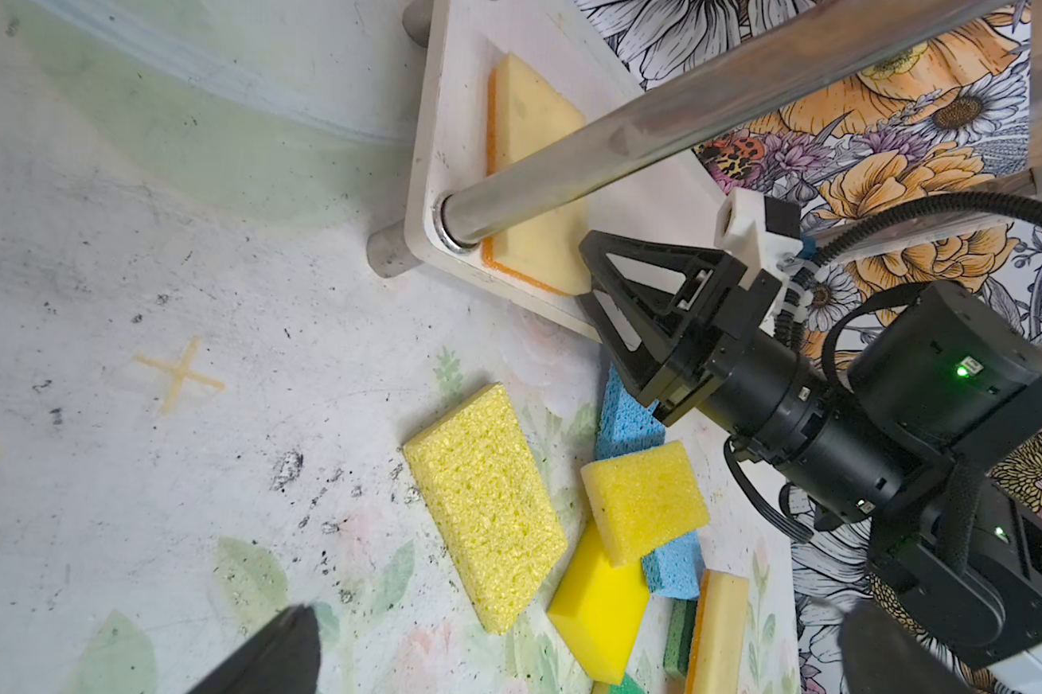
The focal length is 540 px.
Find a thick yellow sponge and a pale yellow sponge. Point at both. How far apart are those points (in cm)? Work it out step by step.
Thick yellow sponge: pixel (471, 458), depth ≈ 31.8 cm
Pale yellow sponge: pixel (535, 248), depth ≈ 28.4 cm
Gap across the image ≈ 11.8 cm
Depth gap = 31.8 - 28.4 = 3.4 cm
Straight-line distance = √(gap across the image² + depth gap²) = √(11.8² + 3.4²) = 12.3 cm
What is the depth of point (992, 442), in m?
0.246
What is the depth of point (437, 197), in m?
0.265
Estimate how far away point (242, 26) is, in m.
0.266
